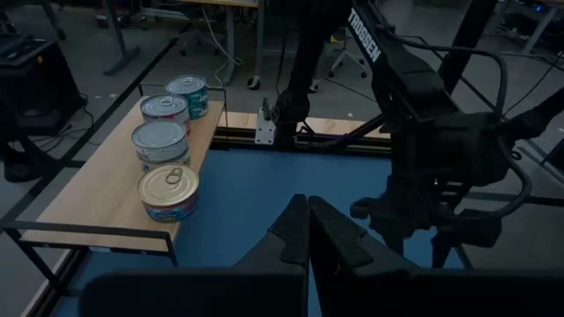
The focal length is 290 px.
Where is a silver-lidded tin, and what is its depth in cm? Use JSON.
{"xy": [187, 84], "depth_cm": 59.6}
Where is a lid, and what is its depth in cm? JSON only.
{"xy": [167, 185], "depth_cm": 41.3}
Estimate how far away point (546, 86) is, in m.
3.410
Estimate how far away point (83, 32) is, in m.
3.591
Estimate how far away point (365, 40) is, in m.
0.409
